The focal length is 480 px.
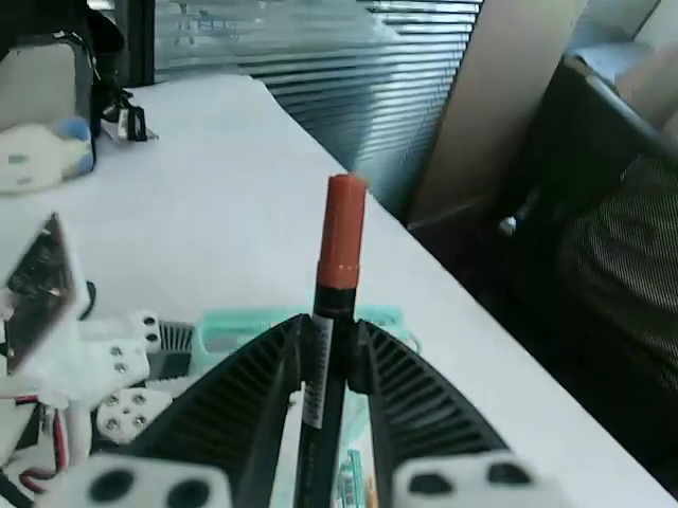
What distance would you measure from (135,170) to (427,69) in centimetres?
76.5

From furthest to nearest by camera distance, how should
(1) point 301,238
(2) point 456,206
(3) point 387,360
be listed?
1. (2) point 456,206
2. (1) point 301,238
3. (3) point 387,360

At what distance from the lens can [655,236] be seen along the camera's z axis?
2.783 feet

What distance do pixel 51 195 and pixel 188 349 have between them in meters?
0.37

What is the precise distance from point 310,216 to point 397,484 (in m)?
0.56

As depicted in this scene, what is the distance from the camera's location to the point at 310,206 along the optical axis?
638mm

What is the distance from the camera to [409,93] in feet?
3.71

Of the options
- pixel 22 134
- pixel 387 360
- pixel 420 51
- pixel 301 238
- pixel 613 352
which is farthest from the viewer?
pixel 420 51

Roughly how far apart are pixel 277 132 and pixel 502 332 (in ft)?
1.42

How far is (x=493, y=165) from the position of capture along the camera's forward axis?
59.06 inches

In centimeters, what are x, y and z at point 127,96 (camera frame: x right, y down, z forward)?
(-24.7, -17.4, 53.1)

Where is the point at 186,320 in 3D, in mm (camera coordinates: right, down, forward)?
(-160, 64, 468)

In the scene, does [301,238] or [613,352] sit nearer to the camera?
[301,238]

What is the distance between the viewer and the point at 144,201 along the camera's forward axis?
0.56 metres

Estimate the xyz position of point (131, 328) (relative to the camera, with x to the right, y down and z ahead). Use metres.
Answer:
(-0.107, 0.036, 0.235)

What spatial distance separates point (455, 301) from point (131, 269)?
0.37 meters

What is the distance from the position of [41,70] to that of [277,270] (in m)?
0.29

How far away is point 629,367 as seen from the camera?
31.21 inches

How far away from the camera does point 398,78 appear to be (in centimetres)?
108.2

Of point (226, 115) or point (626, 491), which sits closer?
point (626, 491)

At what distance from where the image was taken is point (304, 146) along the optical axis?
28.50 inches

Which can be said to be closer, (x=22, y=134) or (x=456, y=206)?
(x=22, y=134)

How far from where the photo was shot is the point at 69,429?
184 mm
